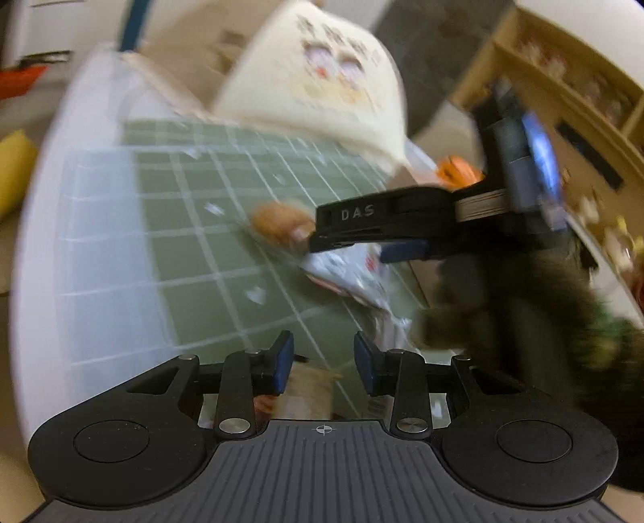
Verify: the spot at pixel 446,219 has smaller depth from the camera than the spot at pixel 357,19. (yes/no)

yes

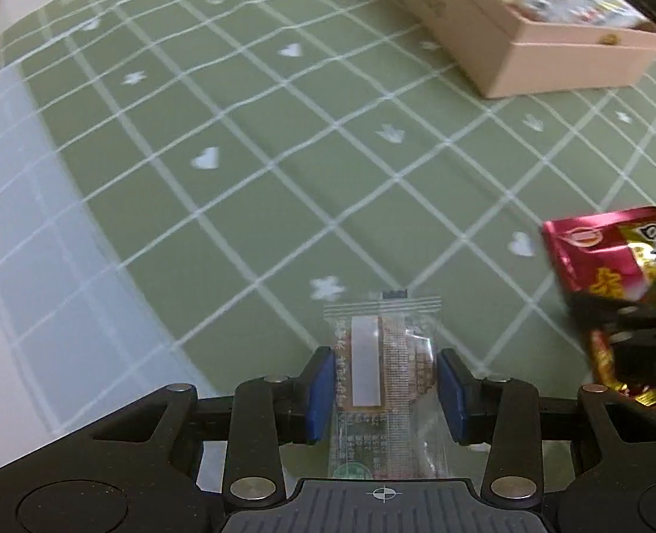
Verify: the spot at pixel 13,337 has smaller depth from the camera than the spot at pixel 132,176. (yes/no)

yes

